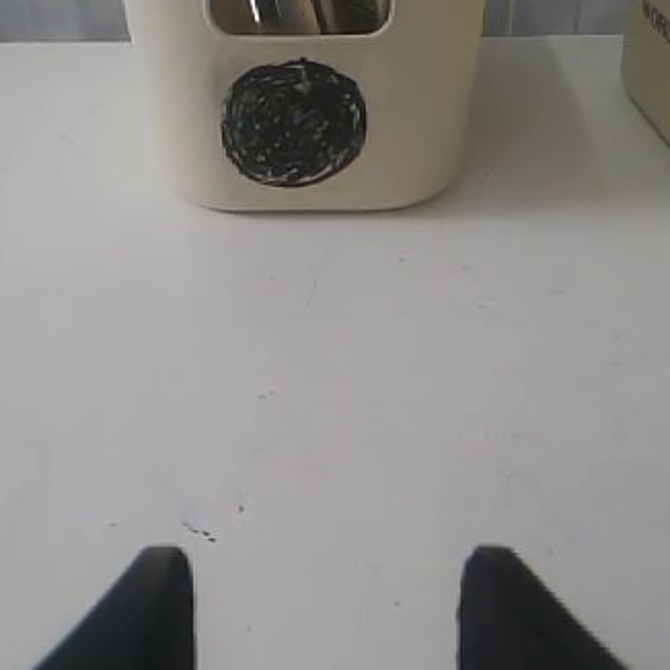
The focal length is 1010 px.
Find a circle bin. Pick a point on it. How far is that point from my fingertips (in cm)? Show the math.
Where the fingertips would meet: at (328, 618), depth ≈ 12.0 cm
Circle bin: at (299, 58), depth ≈ 44.0 cm
Forward = object depth - fingertip depth = 44.0 - 12.0 = 32.0 cm
Right of the fingertips ≈ -0.8 cm
Down from the fingertips ≈ -15.8 cm
Distance = √(forward² + right² + down²) = √(32.0² + (-0.8)² + (-15.8)²) = 35.7 cm
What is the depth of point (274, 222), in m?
0.50
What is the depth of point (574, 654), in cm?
9.1
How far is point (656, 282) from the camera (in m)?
0.45
